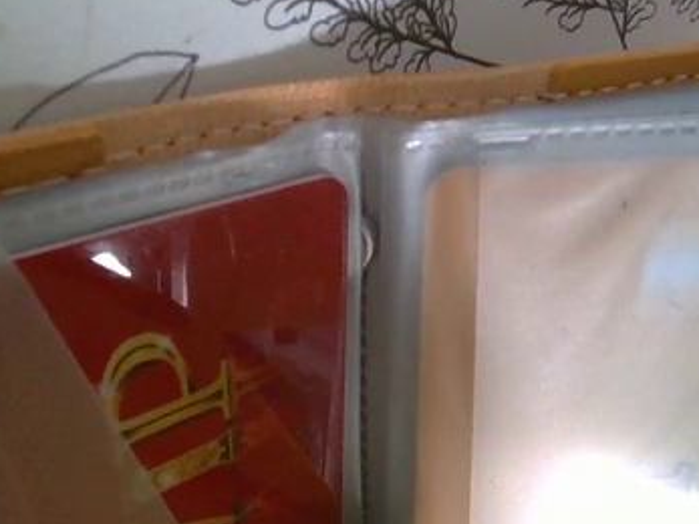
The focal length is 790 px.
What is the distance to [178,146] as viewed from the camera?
6.2 centimetres

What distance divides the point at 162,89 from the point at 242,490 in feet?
0.120

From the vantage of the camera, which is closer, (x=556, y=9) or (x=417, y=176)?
(x=417, y=176)

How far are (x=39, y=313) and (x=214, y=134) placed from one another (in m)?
0.020

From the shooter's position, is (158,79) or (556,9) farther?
(556,9)

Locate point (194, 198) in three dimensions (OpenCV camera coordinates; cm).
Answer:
(-1.2, -0.5, 6.2)

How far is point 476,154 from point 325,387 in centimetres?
2.6

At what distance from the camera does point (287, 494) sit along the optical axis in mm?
75

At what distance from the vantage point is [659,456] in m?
0.086

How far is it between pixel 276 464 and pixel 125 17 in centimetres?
4.1

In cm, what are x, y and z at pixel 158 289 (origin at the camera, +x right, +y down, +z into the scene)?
(-1.5, 0.2, 6.1)

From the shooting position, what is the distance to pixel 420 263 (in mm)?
72

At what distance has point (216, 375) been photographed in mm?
67

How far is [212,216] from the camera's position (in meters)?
0.062

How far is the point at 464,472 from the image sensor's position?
0.082 metres

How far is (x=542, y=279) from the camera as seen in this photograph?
7.4cm

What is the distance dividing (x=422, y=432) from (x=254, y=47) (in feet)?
0.132

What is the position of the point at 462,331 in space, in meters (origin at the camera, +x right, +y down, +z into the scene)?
(0.011, 0.007, 0.075)

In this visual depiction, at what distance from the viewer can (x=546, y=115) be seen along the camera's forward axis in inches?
2.89
